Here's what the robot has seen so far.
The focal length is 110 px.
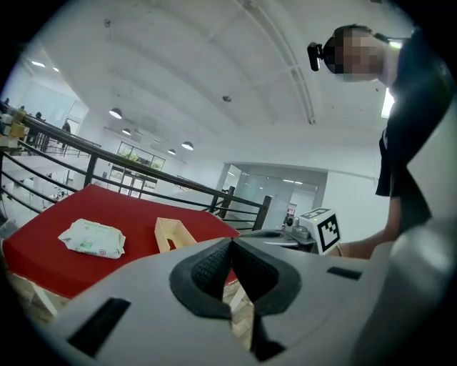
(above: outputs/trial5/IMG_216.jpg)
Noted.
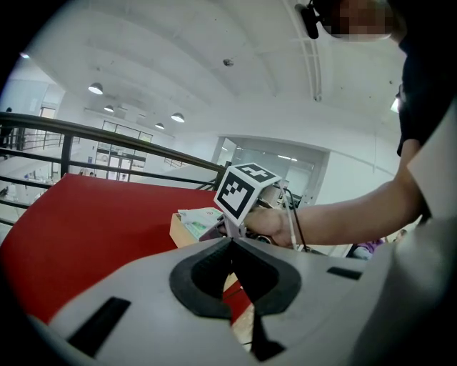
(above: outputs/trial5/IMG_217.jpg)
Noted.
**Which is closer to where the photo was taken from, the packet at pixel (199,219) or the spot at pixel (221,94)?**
packet at pixel (199,219)

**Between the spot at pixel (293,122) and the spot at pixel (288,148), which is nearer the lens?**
spot at pixel (293,122)

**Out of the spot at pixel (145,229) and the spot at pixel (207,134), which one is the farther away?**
spot at pixel (207,134)

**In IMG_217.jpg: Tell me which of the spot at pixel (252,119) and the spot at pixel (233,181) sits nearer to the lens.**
spot at pixel (233,181)

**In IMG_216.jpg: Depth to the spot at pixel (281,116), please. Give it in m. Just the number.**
2.84

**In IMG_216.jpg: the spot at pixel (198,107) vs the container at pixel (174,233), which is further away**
spot at pixel (198,107)

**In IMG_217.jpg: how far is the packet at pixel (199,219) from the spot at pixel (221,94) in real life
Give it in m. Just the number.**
4.61

